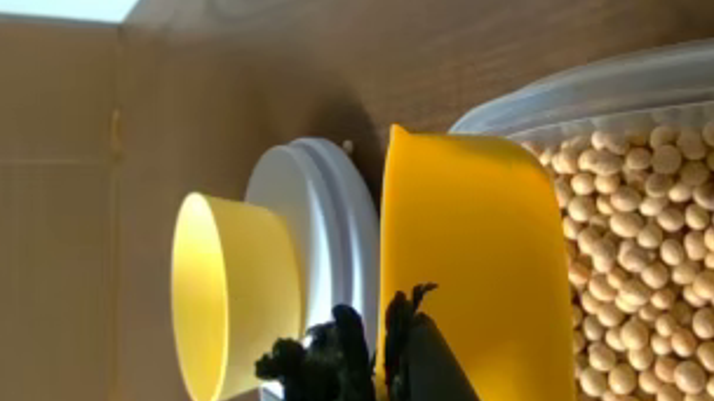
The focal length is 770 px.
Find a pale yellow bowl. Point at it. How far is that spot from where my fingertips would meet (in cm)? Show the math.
Where the fingertips would meet: pixel (352, 388), depth ≈ 9.5 cm
Pale yellow bowl: pixel (233, 280), depth ≈ 38.4 cm
Ahead = object depth − fingertip depth = 38.4 − 9.5 = 28.9 cm
Right of the fingertips ≈ -6.0 cm
Down from the fingertips ≈ 5.2 cm
Total distance = √(ahead² + right² + down²) = √(28.9² + (-6.0)² + 5.2²) = 30.0 cm
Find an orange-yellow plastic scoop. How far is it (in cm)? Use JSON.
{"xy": [473, 240], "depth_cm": 12.3}
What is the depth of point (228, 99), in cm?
67.2
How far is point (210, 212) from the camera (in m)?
0.408
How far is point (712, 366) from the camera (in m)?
0.171
